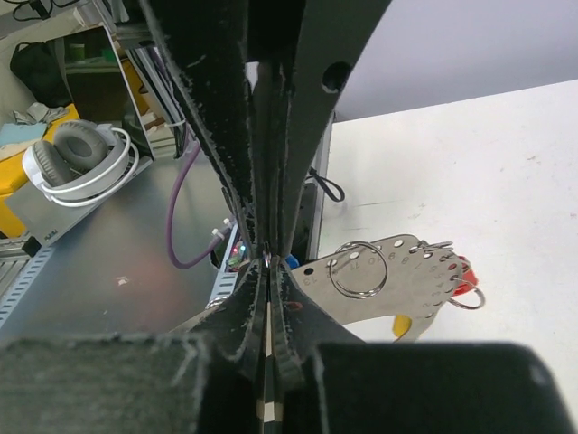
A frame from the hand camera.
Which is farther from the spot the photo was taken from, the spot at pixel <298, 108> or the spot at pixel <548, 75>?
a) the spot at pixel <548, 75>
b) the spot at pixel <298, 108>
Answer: a) the spot at pixel <548, 75>
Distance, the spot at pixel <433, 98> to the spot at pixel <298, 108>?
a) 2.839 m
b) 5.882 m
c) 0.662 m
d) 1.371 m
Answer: c) 0.662 m
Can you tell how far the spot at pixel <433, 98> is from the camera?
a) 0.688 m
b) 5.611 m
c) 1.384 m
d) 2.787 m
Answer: a) 0.688 m
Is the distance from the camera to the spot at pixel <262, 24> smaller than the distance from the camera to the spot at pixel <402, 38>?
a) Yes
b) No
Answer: a) Yes
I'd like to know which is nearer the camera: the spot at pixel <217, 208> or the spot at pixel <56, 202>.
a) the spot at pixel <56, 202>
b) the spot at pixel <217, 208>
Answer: b) the spot at pixel <217, 208>
